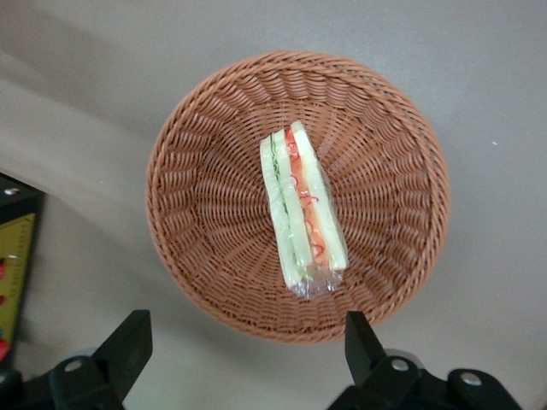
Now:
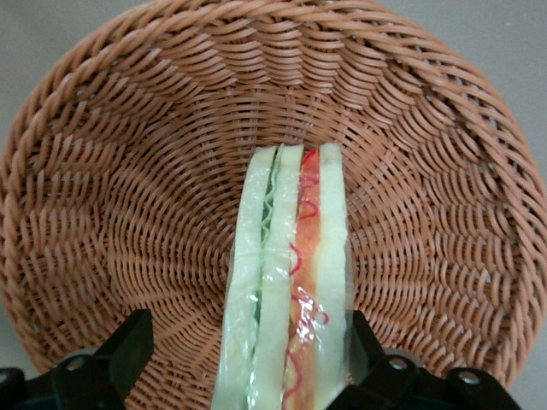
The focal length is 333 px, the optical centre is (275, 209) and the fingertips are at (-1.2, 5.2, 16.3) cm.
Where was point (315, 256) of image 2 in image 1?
[303, 175]
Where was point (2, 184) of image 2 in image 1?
[149, 181]
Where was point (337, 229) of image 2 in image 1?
[310, 159]
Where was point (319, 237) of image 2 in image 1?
[302, 166]
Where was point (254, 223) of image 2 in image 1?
[271, 174]
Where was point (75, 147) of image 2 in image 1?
[181, 157]
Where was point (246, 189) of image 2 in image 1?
[262, 160]
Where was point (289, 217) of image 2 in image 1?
[286, 163]
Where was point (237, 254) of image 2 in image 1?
[267, 190]
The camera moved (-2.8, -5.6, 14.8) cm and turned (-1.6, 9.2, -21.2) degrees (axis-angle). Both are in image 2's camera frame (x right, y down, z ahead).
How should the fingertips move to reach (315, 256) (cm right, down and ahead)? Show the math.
Match in image 1: (303, 175)
Lens distortion: small
Without the rotation = (303, 175) rotated by (1.6, -9.2, 21.2) degrees = (263, 169)
Parallax in y = 169 - 256 = -87 px
Pixels from centre = 169 - 209 = -40 px
Depth = (focal length · move down - pixels from centre · move ahead) / parallax = (333 · (-5.6) - (-40) · 14.8) / (-87) = (-1864.8 - (-592)) / (-87) = -1272.8 / (-87) = 14.6 cm
Right of the camera = (x - centre x) · depth / focal length = (315 - 275) · 14.6 / 333 = 1.8 cm
Down from the camera = (y - centre y) · depth / focal length = (256 - 209) · 14.6 / 333 = 2.1 cm
From the fingertips = (right, down, depth) - fingertips = (1.8, 2.1, 14.6) - (-1.2, 5.2, 16.3) = (3.0, -3.1, -1.7) cm
If I closed now, would that point be between the fingertips? no
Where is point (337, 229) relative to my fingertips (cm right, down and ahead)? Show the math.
Match in image 1: (310, 159)
Lens distortion: small
Without the rotation = (310, 159) rotated by (1.6, -9.2, 21.2) degrees = (275, 156)
Parallax in y = 156 - 229 = -73 px
Pixels from centre = 156 - 209 = -53 px
Depth = (focal length · move down - pixels from centre · move ahead) / parallax = (333 · (-5.6) - (-53) · 14.8) / (-73) = (-1864.8 - (-784.4)) / (-73) = -1080.4 / (-73) = 14.8 cm
Right of the camera = (x - centre x) · depth / focal length = (337 - 275) · 14.8 / 333 = 2.8 cm
Down from the camera = (y - centre y) · depth / focal length = (229 - 209) · 14.8 / 333 = 0.9 cm
From the fingertips = (right, down, depth) - fingertips = (2.8, 0.9, 14.8) - (-1.2, 5.2, 16.3) = (4.0, -4.3, -1.5) cm
If I closed now, would that point be between the fingertips? no
